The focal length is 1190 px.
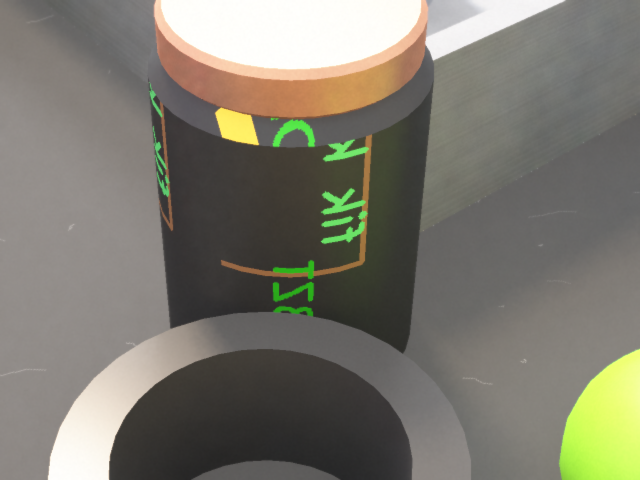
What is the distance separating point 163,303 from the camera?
1.342ft

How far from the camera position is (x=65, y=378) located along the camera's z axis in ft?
1.25

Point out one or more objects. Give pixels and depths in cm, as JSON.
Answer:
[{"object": "jar", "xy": [292, 157], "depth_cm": 30.3}]

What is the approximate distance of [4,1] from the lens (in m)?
0.56

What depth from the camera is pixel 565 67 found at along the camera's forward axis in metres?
0.45

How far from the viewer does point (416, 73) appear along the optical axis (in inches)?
12.62

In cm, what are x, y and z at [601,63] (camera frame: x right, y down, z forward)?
(11.0, -6.9, 46.2)

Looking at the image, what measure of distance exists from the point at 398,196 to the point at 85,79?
0.23 metres

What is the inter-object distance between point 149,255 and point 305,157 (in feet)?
0.46

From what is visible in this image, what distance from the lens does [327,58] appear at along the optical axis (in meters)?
0.30

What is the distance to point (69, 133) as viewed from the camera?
19.07 inches

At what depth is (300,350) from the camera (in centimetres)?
32.6

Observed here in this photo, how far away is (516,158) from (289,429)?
6.45 inches

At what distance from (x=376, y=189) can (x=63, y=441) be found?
0.10 m

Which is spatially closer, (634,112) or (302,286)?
(302,286)

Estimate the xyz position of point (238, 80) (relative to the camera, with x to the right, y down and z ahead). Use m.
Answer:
(-0.020, -0.040, 0.294)

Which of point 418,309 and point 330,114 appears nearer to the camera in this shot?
point 330,114

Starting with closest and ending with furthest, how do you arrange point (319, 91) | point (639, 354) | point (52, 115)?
point (319, 91) < point (639, 354) < point (52, 115)
